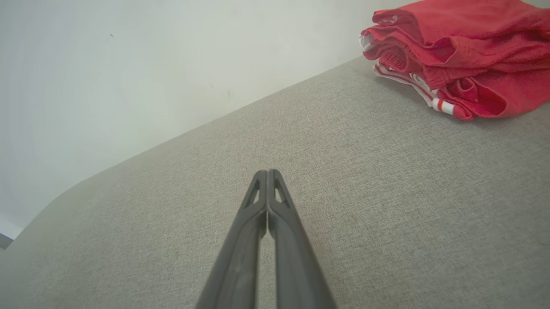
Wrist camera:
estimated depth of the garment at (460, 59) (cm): 16
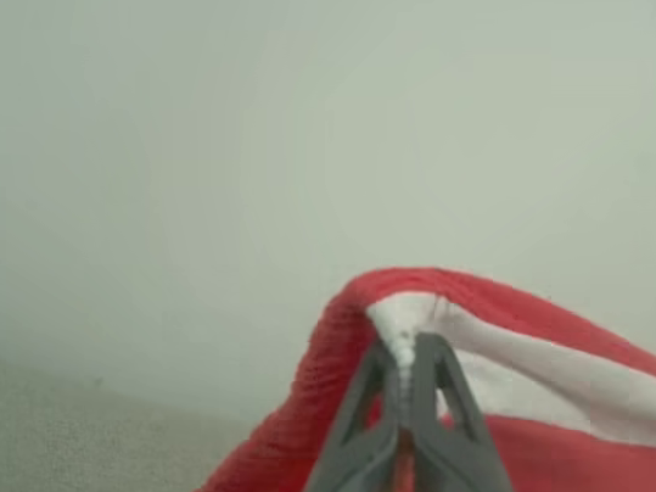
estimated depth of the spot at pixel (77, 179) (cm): 48
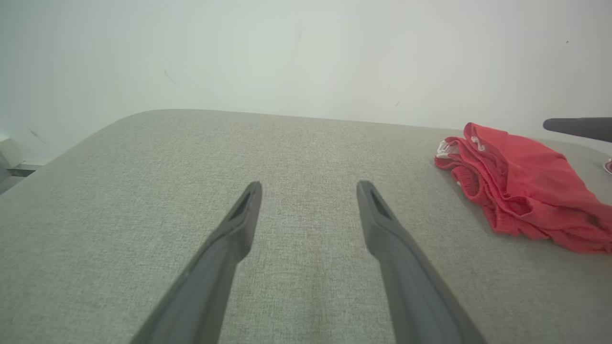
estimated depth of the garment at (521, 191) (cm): 21
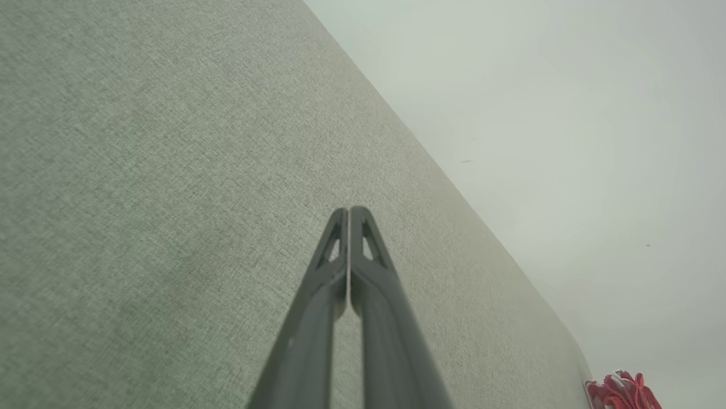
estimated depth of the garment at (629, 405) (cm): 48
